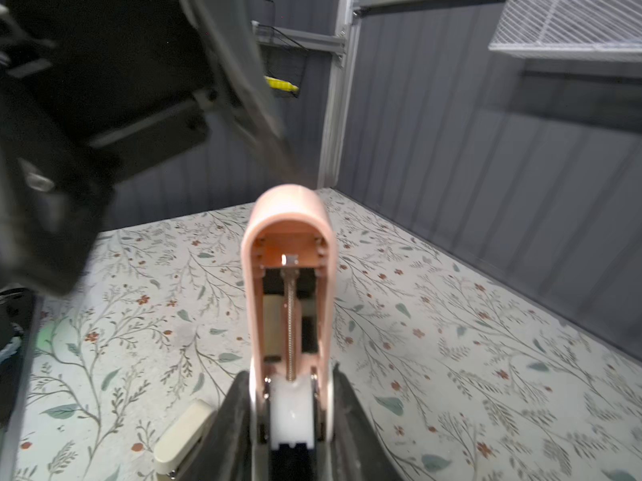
Which is further off, the surface at (366, 118) or the surface at (136, 440)? Tell me briefly.

Farther: the surface at (366, 118)

Which is further off, the surface at (102, 306) or the cream stapler seen at (185, 433)? Tell me briefly.

Farther: the surface at (102, 306)

Which is further off, the surface at (107, 162) or the surface at (275, 444)? Tell me briefly.

Farther: the surface at (107, 162)

Which is further off, the surface at (372, 220) or the surface at (68, 398)? Tell me briefly.

Farther: the surface at (372, 220)

I want to know how far the cream stapler seen at (185, 433) is from the surface at (366, 118). Roughly is fine. Tell me briefly.

About 766 millimeters, straight-line.

How long would a straight line from the surface at (68, 398) to the surface at (107, 162) be? Roughly is fine. Tell me briefly.

The distance is about 314 millimeters.

